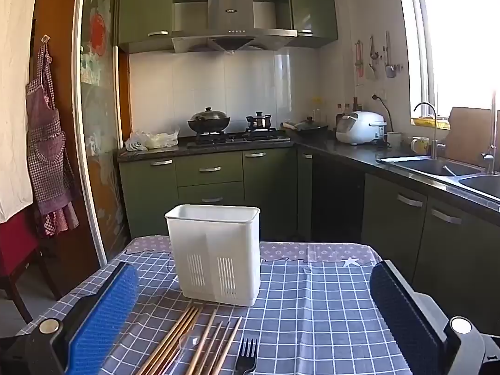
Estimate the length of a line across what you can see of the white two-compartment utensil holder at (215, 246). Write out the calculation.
Physical size ≈ 16.3 cm
Edge pixels: (212, 205), (213, 301)
Apparent size = √((213 − 212)² + (301 − 205)²) = 96 px
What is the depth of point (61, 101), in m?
1.165
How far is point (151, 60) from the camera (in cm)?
215.8
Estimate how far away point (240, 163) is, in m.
1.977
